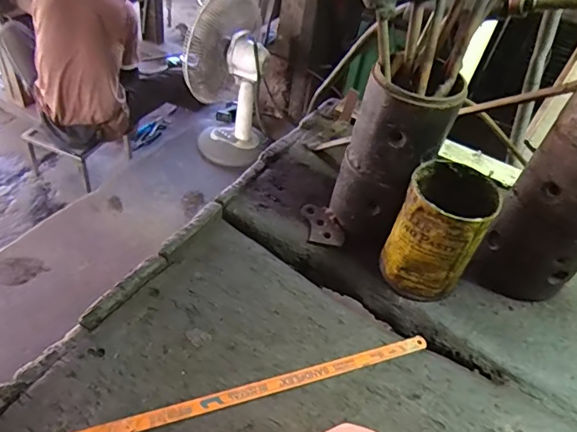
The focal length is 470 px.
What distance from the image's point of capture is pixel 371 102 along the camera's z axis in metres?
0.413

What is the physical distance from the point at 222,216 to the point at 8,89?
2.220 m

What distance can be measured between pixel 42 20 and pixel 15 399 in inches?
65.81

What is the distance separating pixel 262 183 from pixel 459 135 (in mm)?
375

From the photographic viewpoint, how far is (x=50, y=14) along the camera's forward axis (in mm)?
1552

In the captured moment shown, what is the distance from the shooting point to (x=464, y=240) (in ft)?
1.300

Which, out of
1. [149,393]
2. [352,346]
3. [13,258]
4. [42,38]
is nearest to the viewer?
[149,393]

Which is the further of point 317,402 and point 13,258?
point 13,258

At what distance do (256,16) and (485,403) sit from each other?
6.178ft

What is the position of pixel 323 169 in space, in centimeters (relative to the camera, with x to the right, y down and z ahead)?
(4.2, -5.7, 57.3)

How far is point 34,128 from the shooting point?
188.0 cm

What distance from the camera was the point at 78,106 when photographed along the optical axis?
175.2 centimetres

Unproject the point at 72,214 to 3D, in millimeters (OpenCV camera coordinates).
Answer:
(-724, -5, 1514)

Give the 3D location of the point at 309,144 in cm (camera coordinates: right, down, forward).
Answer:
(2.5, -9.1, 59.3)

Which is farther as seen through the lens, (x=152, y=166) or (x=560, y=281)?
(x=152, y=166)

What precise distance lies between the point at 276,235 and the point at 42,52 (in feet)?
5.150

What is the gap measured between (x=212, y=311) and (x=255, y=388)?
0.259 feet

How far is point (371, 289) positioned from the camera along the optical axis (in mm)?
475

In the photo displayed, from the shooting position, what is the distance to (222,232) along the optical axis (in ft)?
1.575

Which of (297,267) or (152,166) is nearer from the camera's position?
(297,267)

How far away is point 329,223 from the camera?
0.503 meters

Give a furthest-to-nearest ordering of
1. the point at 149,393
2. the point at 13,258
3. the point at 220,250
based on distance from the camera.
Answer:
the point at 13,258 → the point at 220,250 → the point at 149,393

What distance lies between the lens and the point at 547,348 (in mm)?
439
